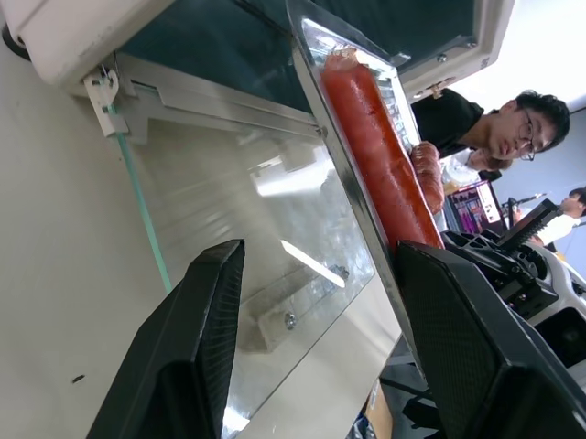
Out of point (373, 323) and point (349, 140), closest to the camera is point (349, 140).
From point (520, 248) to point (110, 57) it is 23.9 cm.
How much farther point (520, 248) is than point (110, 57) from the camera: 8.4 cm.
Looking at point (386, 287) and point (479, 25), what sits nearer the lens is point (386, 287).
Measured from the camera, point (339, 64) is 11.9 cm away.
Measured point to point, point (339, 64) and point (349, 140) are 2.7 cm apart.
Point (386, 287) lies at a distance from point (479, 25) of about 27.6 cm.
